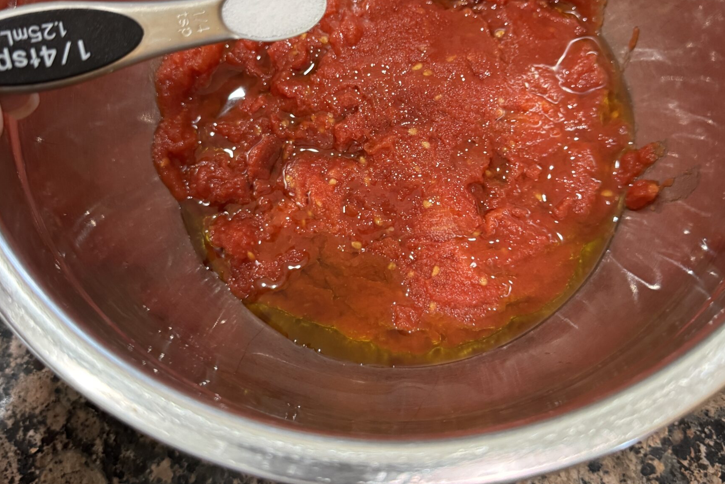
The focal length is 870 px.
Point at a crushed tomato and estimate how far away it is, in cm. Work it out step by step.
Pixel: (413, 138)
Edges: (205, 238), (602, 47)
Span in pixels = √((602 − 205)² + (238 − 47)²) = 441 px
Physical span ≈ 17.0 cm
Depth = focal length × physical span / span in pixels = 870 × 17.0 / 441 = 33.5 cm
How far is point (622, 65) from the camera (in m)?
0.35
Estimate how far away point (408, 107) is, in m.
0.34
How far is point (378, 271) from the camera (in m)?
0.32
